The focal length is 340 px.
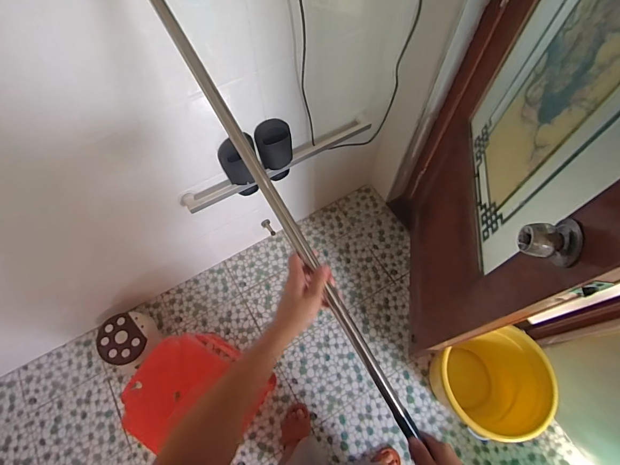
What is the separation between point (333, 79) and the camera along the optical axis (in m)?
1.042

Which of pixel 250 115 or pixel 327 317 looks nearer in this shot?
pixel 250 115

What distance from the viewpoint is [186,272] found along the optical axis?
155.2 cm

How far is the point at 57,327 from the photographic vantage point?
1.440m

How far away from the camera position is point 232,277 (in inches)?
61.62

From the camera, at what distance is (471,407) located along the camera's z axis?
4.336ft

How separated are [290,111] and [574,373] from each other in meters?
1.277

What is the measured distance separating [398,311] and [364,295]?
0.530 feet

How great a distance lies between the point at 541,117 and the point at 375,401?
1.139 m

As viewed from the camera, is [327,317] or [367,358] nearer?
[367,358]

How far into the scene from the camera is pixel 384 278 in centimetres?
155.4

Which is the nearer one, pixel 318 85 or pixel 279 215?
pixel 279 215

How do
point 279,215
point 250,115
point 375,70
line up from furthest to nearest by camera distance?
point 375,70 > point 250,115 > point 279,215

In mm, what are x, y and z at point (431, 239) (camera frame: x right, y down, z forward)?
(494, 27, 1393)

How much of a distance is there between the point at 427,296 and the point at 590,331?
0.525 meters

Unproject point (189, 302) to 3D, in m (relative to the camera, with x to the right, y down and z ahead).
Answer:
(-0.535, 0.310, 1.523)

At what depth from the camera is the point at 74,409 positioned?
1.336 m

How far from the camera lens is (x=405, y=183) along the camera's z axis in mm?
1576

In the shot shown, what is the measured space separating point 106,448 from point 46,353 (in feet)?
1.603

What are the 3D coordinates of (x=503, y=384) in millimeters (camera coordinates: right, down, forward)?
(703, 552, 1248)

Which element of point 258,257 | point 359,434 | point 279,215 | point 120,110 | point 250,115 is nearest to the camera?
point 279,215

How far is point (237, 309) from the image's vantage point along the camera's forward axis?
1.505 m

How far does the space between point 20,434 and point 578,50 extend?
6.668 ft
